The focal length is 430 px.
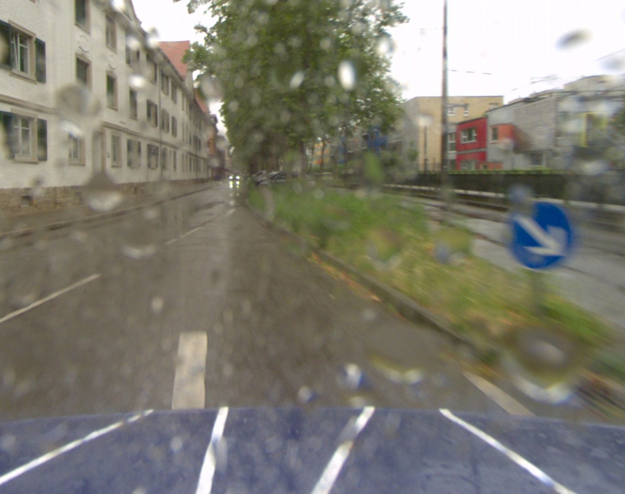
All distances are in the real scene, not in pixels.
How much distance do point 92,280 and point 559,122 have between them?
129 ft

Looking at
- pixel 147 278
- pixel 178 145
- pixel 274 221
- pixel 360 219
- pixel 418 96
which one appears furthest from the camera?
pixel 418 96

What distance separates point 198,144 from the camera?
5333cm

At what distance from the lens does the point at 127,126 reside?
21.7m

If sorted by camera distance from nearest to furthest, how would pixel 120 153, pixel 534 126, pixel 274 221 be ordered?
pixel 274 221 < pixel 120 153 < pixel 534 126

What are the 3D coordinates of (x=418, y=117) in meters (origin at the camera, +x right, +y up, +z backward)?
(15.01, 19.32, -66.69)

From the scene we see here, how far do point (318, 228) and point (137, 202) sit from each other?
15.0 metres

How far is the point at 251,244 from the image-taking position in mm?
7623

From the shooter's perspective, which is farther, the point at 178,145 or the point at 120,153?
the point at 178,145

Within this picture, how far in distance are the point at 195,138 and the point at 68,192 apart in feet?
119

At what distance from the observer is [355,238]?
726cm

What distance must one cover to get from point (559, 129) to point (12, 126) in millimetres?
43339

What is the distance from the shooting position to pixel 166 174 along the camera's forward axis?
31712 millimetres

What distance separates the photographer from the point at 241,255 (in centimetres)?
859

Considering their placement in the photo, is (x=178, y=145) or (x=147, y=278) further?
(x=178, y=145)

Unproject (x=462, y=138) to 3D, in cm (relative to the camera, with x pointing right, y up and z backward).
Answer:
(1679, 1284, -5356)

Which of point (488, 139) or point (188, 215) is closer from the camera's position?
point (188, 215)

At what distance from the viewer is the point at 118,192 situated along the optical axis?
69.3ft

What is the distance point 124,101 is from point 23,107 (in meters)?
8.93

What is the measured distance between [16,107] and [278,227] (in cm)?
1032

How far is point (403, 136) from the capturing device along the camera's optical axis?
72940mm

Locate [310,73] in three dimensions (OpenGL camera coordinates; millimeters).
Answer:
(-151, 6186, -15071)

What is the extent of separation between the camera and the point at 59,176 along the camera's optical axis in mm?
15016
